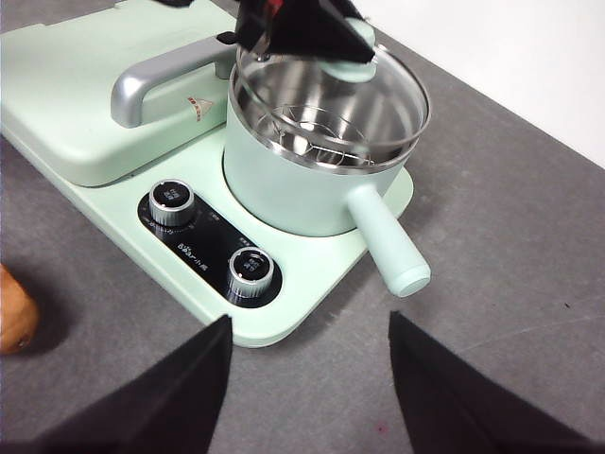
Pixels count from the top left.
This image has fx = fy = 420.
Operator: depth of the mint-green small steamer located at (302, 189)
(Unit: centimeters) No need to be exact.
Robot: The mint-green small steamer located at (302, 189) appears at a camera distance of 32 centimeters.
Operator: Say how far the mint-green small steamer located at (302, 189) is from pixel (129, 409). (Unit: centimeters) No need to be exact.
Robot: The estimated distance from pixel (129, 409) to the mint-green small steamer located at (302, 189) is 25 centimeters.
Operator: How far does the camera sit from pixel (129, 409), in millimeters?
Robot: The camera sees pixel (129, 409) at a depth of 75 millimeters.
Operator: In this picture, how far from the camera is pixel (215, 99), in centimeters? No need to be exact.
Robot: Measured from the camera, pixel (215, 99) is 40 centimeters away.
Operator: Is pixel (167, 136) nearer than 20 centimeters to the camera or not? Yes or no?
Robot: no
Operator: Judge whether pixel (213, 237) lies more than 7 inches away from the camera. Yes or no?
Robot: yes
